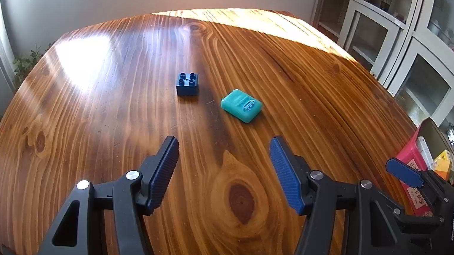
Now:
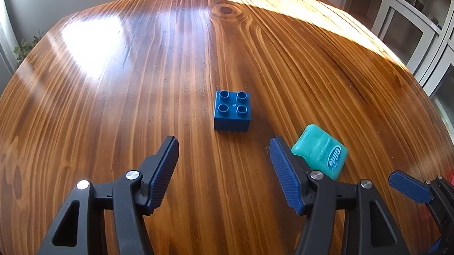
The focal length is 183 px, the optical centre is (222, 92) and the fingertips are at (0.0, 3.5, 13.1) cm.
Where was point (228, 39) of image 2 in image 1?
[192, 50]
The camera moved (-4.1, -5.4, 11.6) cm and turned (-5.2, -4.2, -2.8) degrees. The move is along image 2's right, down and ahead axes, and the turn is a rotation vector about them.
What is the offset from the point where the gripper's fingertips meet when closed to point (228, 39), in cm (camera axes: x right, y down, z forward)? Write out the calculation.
In image 1: (192, 50)
Lens distortion: too large to triangulate
Depth ≈ 27.2 cm
Right of the camera = (x − centre x) × depth / focal length = (228 − 222) × 27.2 / 183 = 0.9 cm
Down from the camera = (y − centre y) × depth / focal length = (39 − 92) × 27.2 / 183 = -7.9 cm
Offset = (right, down, depth) − fingertips = (0.9, -7.9, 27.2) − (0.0, 3.5, 13.1) = (0.9, -11.4, 14.1) cm
Is that point where the fingertips would close? no
